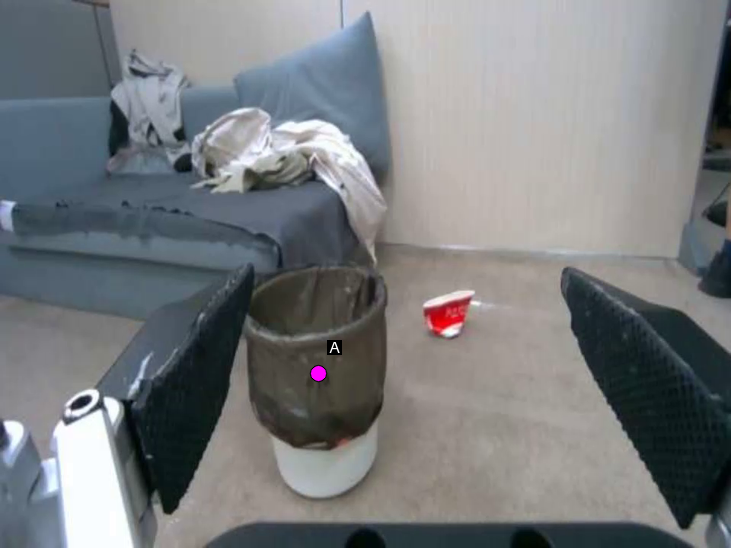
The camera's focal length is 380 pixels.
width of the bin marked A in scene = 9 in
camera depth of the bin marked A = 22 in
